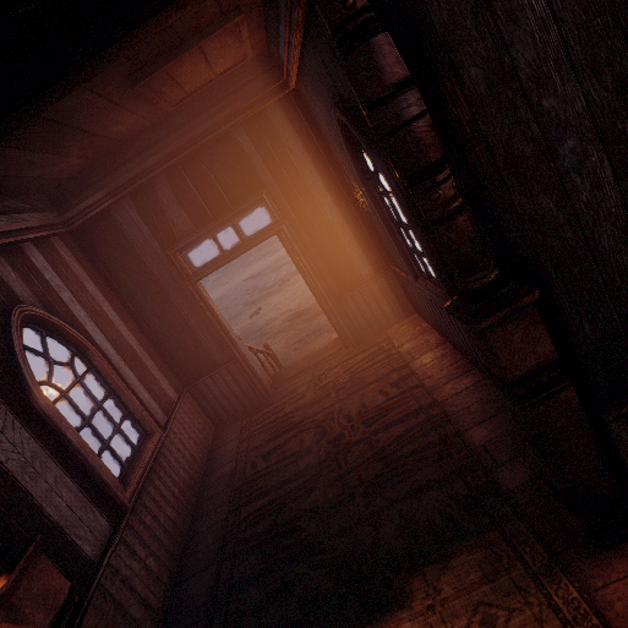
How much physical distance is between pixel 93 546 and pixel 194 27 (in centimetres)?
469

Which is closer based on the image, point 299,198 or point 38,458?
point 38,458

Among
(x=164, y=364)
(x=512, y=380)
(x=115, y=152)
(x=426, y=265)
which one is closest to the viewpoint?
(x=512, y=380)

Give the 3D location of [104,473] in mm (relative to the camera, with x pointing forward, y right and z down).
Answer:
(3846, -2045, 1530)

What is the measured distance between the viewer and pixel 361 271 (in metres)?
5.98

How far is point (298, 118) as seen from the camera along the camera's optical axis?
5.22 metres

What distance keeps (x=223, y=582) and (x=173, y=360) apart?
3.30 metres

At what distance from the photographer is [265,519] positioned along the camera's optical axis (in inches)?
160

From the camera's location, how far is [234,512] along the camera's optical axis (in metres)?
4.45

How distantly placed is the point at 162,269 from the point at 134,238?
0.60 meters

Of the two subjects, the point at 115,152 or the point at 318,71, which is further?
the point at 115,152

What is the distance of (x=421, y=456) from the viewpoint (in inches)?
147

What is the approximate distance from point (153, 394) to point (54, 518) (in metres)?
2.26

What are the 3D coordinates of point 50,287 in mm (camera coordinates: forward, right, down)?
(4520, -3161, -334)

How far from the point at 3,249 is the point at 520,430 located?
5128mm

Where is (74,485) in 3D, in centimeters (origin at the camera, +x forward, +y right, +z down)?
(356, -217, 153)

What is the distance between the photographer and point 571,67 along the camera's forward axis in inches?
65.4

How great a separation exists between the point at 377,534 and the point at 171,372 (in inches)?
161

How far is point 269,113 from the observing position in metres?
5.17

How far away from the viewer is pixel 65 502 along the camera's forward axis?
3401 mm

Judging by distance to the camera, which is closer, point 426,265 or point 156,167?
point 426,265

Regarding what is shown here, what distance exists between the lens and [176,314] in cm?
593

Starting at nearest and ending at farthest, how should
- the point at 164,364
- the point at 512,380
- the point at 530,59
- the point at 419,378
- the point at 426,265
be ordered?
the point at 530,59, the point at 512,380, the point at 426,265, the point at 419,378, the point at 164,364
